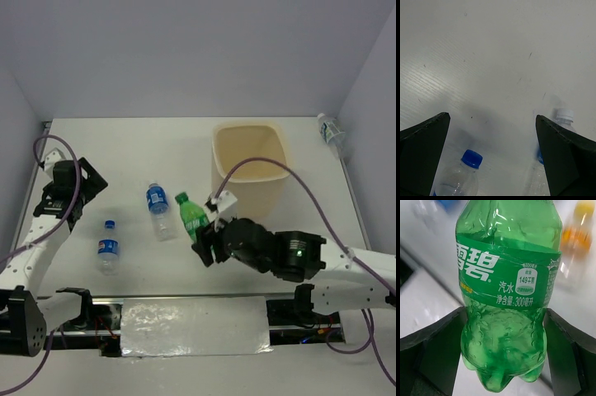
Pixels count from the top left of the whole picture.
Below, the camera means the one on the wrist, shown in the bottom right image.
[INFO] the orange bottle at (575, 240) approach-axis distance ahead of gripper (inches): 7.7
[INFO] end effector lateral offset to the orange bottle at (575, 240) (inches; count left as positive): -4.5
